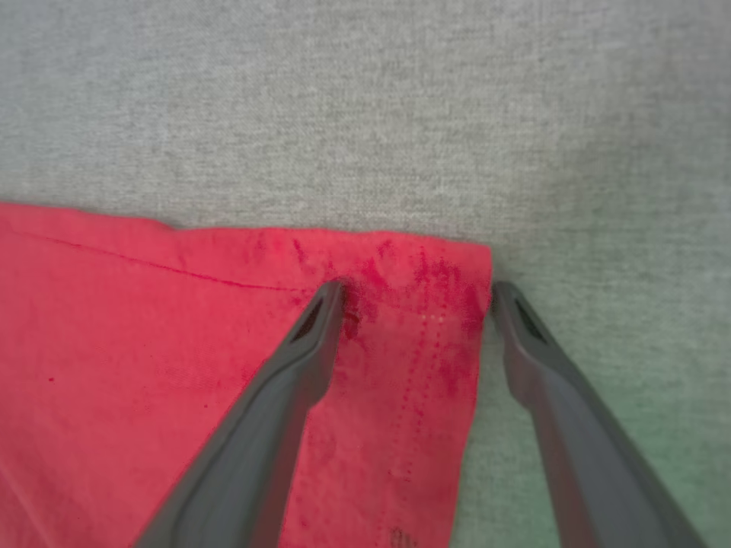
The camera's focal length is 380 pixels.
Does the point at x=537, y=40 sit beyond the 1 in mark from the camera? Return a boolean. True
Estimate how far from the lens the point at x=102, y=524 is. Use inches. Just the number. 5
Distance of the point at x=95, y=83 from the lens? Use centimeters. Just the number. 14
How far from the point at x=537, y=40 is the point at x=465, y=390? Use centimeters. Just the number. 9
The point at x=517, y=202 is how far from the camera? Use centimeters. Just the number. 9
